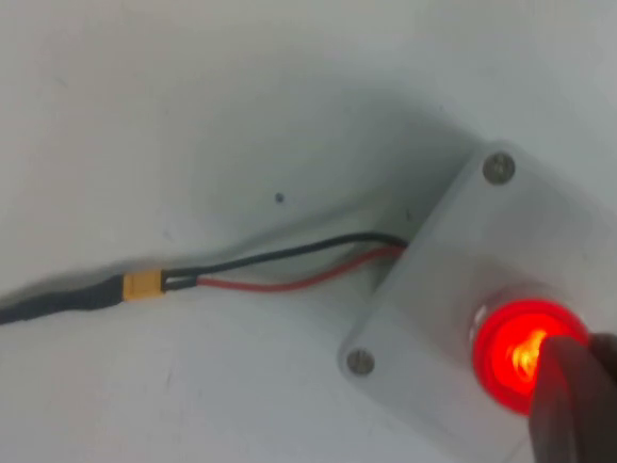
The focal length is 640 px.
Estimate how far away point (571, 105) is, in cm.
21.5
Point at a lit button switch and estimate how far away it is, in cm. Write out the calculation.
Location: (508, 353)
Opposite edges: (485, 391), (557, 303)
Span in pixels = √((557 - 485)² + (391 - 303)²) = 114 px
Real span ≈ 2.6 cm
Depth = focal length × real span / span in pixels = 640 × 2.6 / 114 = 14.6 cm
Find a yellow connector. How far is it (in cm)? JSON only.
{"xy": [142, 287], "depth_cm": 24.9}
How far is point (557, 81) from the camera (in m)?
0.215
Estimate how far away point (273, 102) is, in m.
0.235
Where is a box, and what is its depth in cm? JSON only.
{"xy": [447, 267], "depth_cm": 16.3}
